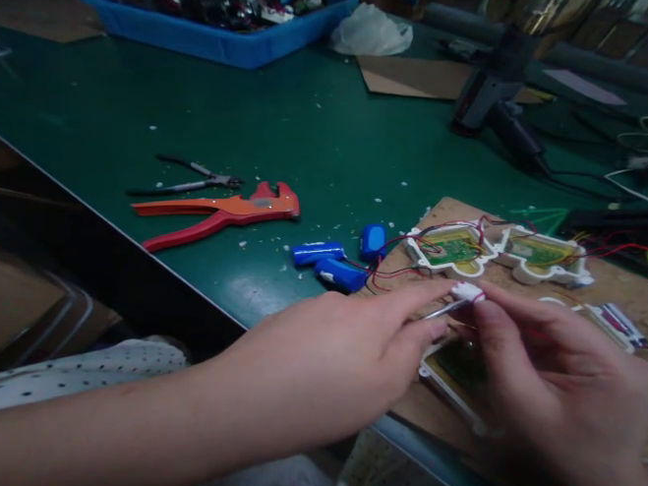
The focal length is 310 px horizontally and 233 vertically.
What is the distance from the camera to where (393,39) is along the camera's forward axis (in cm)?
75.6

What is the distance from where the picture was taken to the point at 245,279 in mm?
308

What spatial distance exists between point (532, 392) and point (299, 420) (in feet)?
0.41

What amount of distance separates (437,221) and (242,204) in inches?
8.97

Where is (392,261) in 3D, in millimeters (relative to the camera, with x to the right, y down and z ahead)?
(71, 26, 310)

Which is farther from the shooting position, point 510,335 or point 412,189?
point 412,189

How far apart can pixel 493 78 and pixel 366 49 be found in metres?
0.43

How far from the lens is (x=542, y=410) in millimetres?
139

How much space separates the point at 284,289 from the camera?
0.994 ft

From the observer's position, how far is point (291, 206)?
0.36m

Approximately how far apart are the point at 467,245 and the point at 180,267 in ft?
0.98

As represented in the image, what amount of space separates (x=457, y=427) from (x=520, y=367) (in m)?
0.10

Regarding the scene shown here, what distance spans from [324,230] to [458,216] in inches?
6.60

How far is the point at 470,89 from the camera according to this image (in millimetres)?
487

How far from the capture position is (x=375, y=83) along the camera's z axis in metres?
0.65

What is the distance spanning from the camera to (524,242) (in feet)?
1.08

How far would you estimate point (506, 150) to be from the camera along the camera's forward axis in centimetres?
49.2

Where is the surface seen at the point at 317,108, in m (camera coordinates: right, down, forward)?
(-0.011, -0.319, 0.570)

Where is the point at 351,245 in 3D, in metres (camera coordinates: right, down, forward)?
(0.031, 0.005, 0.345)
